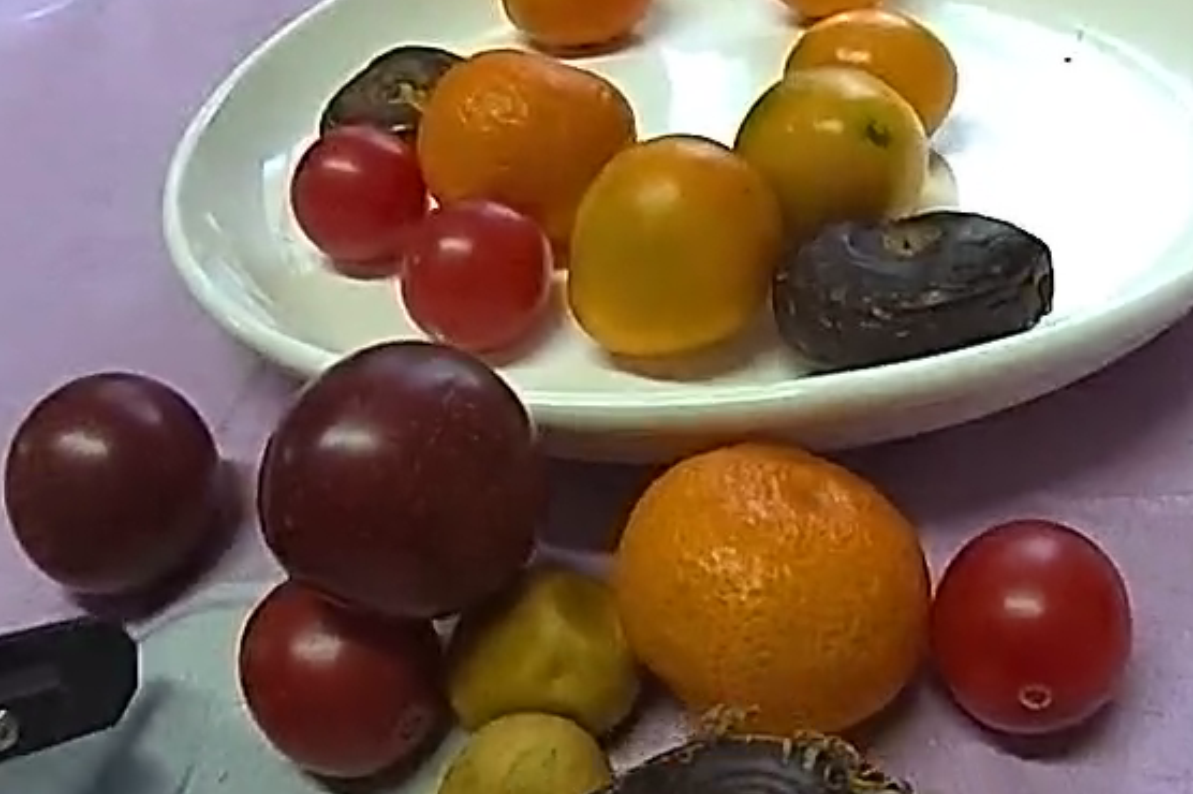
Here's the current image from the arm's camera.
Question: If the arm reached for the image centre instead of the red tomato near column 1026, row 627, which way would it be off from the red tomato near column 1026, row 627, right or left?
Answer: left

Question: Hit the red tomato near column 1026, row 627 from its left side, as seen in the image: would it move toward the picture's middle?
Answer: no

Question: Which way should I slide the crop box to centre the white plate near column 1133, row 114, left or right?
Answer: right

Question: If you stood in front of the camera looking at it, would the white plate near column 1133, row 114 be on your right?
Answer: no

